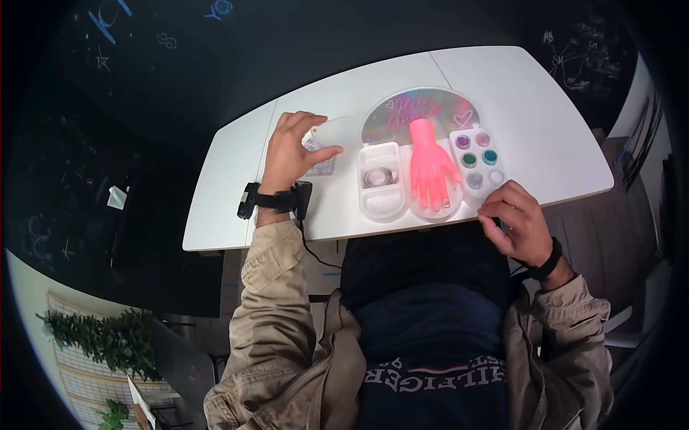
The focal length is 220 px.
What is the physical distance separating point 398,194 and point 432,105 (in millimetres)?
181

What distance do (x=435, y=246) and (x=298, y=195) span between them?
0.303 metres

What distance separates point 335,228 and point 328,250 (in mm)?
848

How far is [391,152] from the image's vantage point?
425 millimetres

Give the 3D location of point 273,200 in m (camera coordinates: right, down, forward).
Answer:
(-0.111, -0.015, 0.352)

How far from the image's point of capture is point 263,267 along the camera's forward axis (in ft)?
1.095

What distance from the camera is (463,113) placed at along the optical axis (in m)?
0.339

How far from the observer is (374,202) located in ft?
1.406

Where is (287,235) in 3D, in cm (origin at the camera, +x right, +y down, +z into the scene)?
(-9.0, 4.2, 36.4)

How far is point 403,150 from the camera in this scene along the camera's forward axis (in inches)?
17.09

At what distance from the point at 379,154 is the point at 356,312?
0.325 metres

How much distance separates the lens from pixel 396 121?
378mm

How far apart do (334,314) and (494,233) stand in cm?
33.6

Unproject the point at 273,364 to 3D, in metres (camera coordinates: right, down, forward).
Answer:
(-0.081, 0.185, 0.207)

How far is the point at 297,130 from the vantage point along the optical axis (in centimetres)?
33.5

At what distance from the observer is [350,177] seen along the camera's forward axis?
0.497 m

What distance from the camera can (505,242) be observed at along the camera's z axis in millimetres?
245

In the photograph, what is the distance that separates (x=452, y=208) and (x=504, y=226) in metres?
0.120
